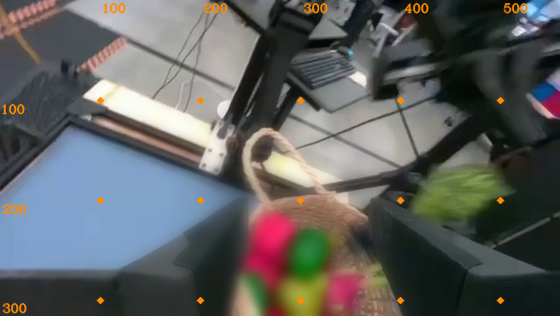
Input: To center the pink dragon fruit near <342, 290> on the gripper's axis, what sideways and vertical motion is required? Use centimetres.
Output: right 9.1, down 31.2
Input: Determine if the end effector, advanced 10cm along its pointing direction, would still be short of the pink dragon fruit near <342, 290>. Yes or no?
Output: Yes.
